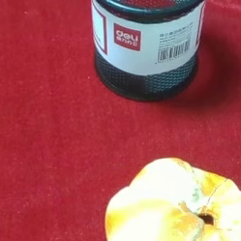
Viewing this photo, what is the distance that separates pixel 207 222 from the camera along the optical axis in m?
0.394

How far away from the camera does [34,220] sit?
39.9cm

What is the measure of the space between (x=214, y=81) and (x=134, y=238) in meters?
0.170

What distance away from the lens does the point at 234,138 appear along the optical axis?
43.6cm

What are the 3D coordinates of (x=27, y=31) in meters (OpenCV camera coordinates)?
(-0.078, -0.074, 0.494)

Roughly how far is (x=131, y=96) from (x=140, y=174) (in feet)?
0.272

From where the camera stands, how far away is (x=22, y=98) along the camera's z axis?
1.495 feet

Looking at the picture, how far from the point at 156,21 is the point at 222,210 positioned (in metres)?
0.130

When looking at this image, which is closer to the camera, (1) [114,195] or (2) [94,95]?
(1) [114,195]

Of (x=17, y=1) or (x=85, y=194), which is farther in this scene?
(x=17, y=1)

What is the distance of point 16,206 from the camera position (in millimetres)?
404

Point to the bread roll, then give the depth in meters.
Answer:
[193, 238], 0.339 meters

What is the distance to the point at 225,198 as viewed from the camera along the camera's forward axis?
39.0 cm

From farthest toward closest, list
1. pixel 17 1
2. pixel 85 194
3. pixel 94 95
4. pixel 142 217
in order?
pixel 17 1 → pixel 94 95 → pixel 85 194 → pixel 142 217

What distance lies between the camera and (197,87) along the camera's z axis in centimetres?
46.2

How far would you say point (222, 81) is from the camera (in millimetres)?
465

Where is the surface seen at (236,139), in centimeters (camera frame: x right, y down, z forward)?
(8.5, 1.4, 43.5)

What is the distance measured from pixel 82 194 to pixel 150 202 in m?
0.068
